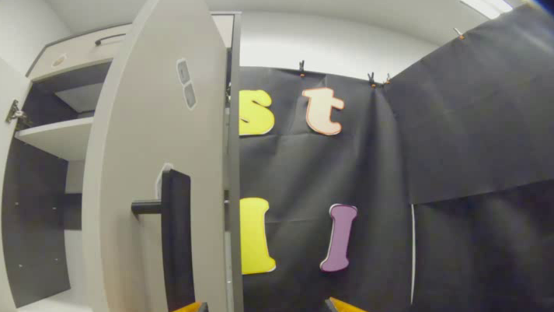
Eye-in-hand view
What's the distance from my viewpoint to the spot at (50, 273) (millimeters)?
370
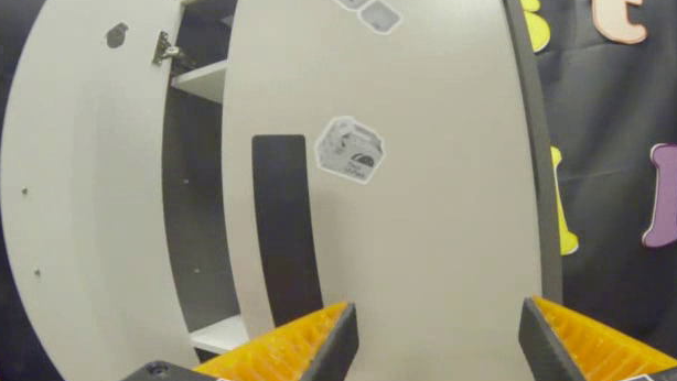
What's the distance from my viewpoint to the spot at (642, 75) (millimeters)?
585
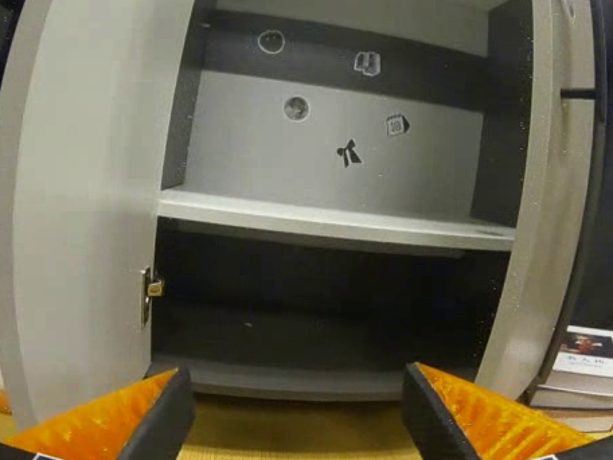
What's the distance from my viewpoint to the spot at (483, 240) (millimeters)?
432
